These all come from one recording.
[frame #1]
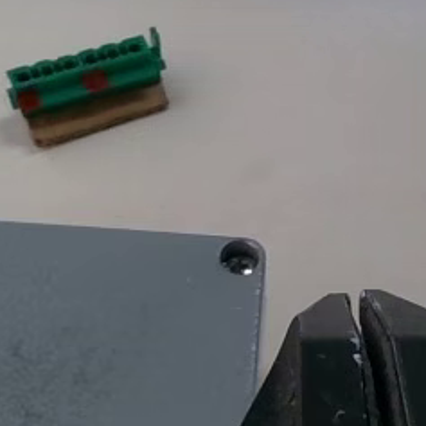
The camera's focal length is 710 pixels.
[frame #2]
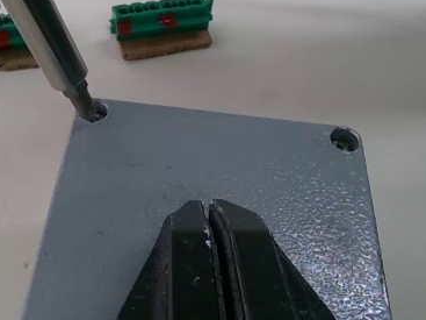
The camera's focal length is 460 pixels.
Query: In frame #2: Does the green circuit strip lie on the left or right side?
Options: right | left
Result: left
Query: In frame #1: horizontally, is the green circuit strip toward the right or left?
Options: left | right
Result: left
